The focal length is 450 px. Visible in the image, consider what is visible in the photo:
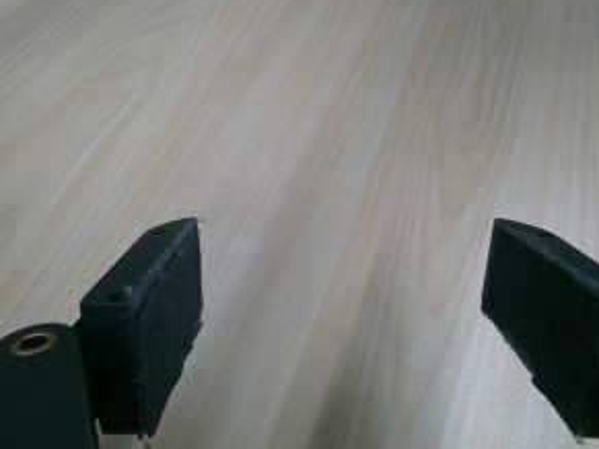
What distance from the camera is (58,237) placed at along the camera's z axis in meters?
0.174

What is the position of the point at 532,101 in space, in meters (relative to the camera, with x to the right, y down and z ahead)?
(0.114, -0.060, 0.215)

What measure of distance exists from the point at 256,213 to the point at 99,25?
0.159m

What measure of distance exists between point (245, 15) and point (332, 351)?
7.76 inches

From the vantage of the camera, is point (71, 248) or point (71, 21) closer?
point (71, 248)

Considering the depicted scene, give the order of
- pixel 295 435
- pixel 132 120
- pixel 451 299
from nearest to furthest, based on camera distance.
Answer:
pixel 295 435, pixel 451 299, pixel 132 120

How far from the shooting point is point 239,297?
16.0 centimetres

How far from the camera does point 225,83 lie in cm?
22.2

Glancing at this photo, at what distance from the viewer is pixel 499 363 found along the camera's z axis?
0.482 ft

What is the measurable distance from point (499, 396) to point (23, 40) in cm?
28.4

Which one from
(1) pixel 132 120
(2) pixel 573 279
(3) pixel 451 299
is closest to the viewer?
(2) pixel 573 279

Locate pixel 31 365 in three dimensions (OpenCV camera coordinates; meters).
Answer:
(-0.037, 0.019, 0.061)

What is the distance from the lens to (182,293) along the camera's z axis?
0.288 ft

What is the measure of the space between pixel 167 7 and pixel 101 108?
86 mm

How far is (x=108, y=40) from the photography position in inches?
9.48

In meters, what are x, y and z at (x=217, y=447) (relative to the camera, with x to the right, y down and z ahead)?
(-0.025, 0.067, 0.134)

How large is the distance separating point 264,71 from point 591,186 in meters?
0.160

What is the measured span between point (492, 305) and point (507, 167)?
0.110m

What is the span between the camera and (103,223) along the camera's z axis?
177 mm

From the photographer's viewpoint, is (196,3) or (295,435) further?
(196,3)

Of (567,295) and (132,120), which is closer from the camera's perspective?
(567,295)

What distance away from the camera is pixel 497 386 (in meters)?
0.143

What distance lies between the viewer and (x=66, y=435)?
5.0 centimetres
